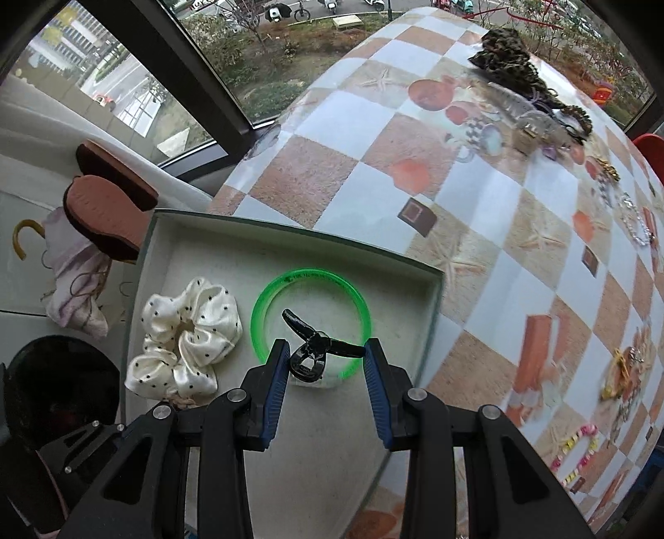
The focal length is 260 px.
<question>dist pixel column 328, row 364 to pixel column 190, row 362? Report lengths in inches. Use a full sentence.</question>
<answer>The straight-line distance between pixel column 328, row 364 and pixel column 190, row 362 is 3.7 inches.</answer>
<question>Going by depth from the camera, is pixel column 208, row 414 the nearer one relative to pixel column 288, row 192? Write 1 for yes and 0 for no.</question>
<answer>1</answer>
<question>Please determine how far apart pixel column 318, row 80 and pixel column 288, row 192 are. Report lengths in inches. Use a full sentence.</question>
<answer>The 3D distance between pixel column 318, row 80 and pixel column 288, row 192 comes to 5.5 inches.</answer>
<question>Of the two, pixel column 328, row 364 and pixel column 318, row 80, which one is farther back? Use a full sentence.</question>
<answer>Of pixel column 328, row 364 and pixel column 318, row 80, the one with the larger depth is pixel column 318, row 80.</answer>
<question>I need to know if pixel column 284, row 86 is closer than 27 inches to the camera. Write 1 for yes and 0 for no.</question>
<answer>0</answer>
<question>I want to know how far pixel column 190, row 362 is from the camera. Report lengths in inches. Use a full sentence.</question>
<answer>The distance from the camera to pixel column 190, row 362 is 5.9 inches.</answer>
